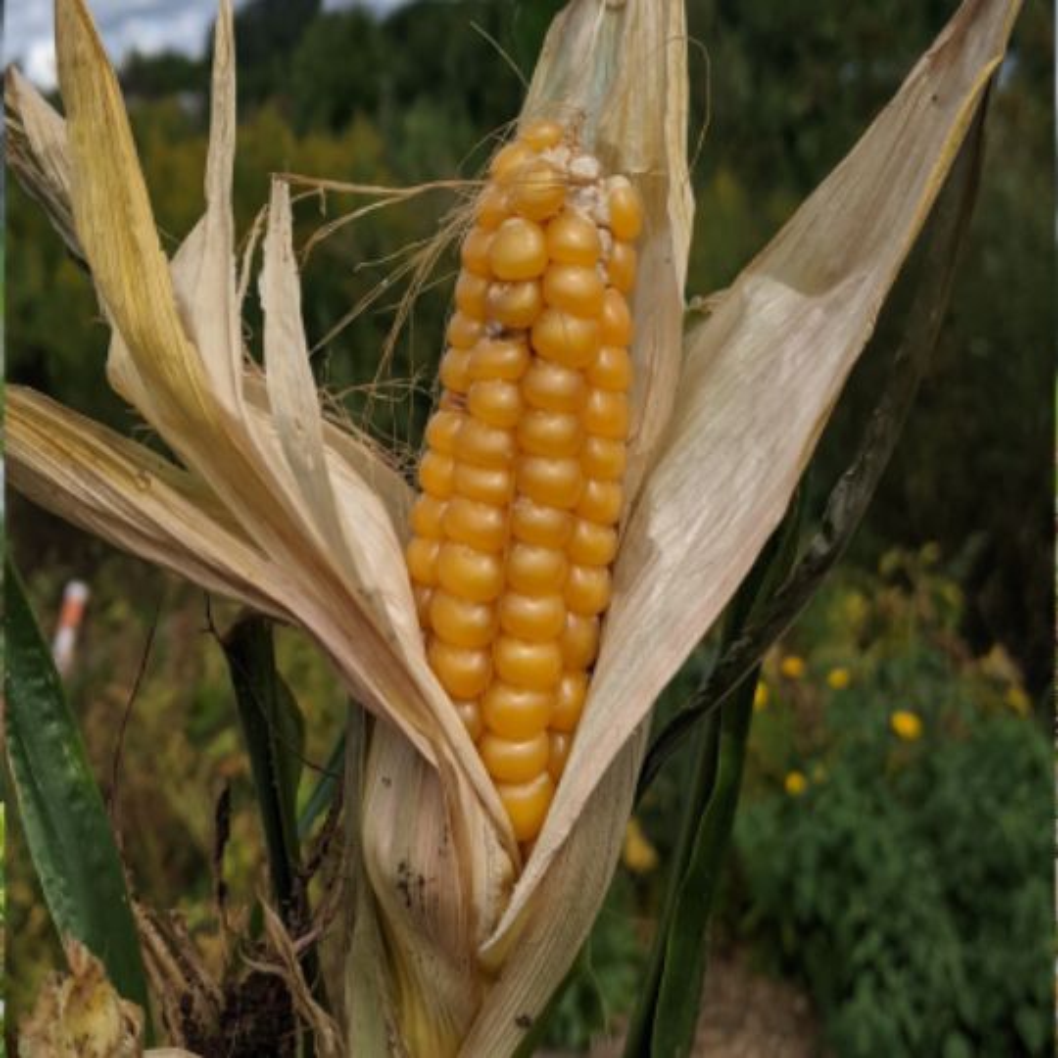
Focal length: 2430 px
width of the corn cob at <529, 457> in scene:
3.9 cm
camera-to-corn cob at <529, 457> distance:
48.5 cm
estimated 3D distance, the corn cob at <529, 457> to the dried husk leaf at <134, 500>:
8.5 cm
